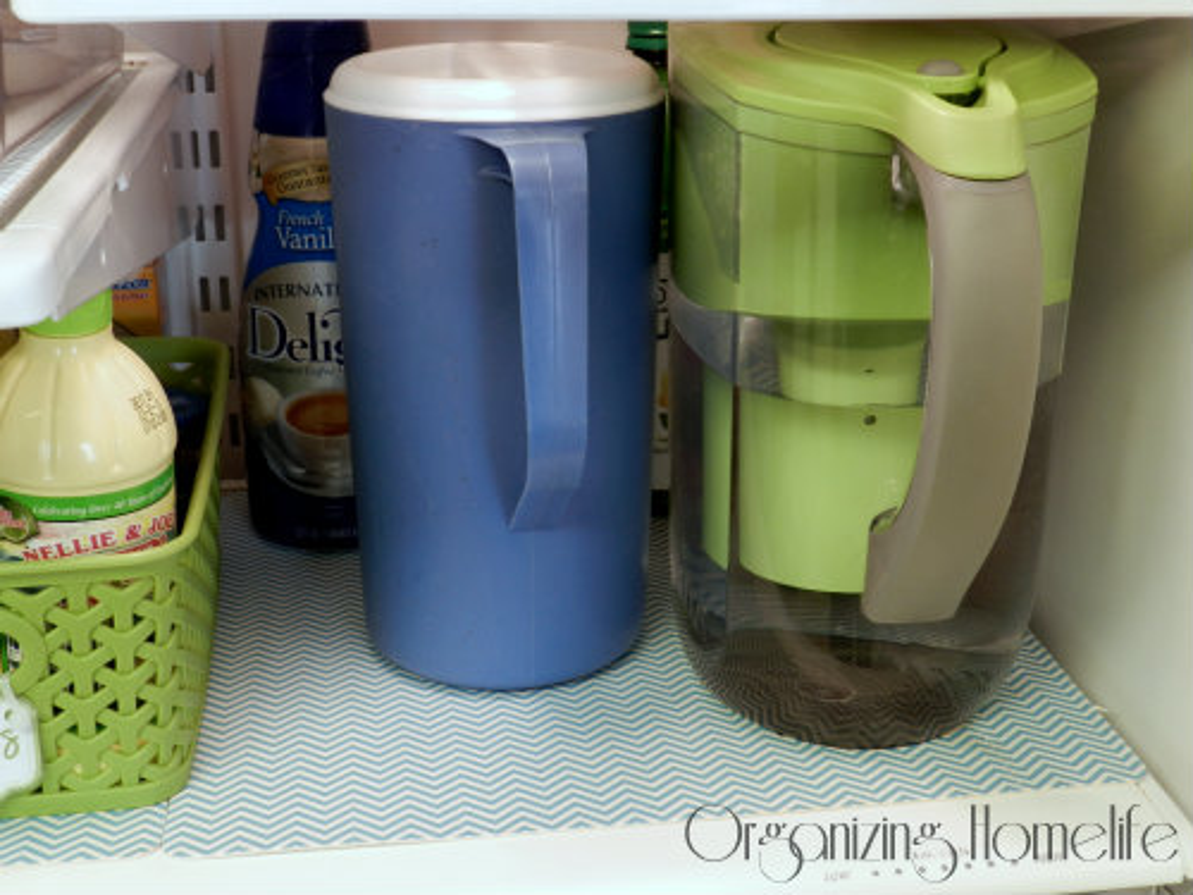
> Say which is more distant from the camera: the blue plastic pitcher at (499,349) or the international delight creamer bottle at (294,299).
the international delight creamer bottle
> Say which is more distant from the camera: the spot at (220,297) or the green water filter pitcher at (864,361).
the spot at (220,297)
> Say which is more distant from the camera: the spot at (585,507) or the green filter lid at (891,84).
the spot at (585,507)
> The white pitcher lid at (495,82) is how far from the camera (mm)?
840 mm
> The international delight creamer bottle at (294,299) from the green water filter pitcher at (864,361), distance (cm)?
29.0 cm
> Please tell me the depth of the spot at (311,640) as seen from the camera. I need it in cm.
98.7 cm
